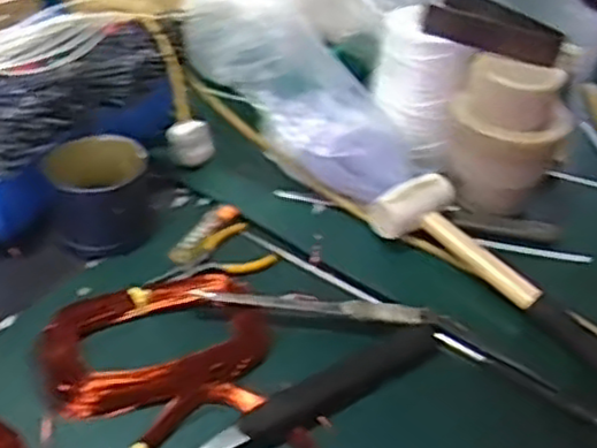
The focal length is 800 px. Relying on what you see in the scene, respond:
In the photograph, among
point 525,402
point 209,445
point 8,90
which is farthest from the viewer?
point 8,90

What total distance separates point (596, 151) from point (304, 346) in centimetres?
48.5

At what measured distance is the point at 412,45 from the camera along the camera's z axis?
81.8cm

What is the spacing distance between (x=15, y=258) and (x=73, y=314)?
124 mm

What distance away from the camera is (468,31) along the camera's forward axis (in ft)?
2.59

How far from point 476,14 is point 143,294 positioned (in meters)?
0.42

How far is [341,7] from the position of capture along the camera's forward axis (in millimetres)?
938

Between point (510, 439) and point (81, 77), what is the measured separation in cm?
51.7

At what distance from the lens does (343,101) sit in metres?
0.82

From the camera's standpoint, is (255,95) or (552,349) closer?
(552,349)

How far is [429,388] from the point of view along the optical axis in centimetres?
66.4

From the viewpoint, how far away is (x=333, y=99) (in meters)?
0.82

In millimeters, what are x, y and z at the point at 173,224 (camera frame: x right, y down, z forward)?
(-132, 0, 836)

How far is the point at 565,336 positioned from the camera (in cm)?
71.9

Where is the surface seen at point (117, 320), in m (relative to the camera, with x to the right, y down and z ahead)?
(-0.157, 0.084, 0.686)

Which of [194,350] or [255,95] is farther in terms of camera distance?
[255,95]

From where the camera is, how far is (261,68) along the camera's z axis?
2.643 feet

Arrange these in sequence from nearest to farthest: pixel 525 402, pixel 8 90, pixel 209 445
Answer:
pixel 209 445 < pixel 525 402 < pixel 8 90

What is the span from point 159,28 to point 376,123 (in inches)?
10.01

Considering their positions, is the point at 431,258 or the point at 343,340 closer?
the point at 343,340

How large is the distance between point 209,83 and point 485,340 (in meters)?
0.38

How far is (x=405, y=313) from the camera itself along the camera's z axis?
70.3cm

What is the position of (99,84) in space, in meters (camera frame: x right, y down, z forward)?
(-0.198, -0.139, 0.789)
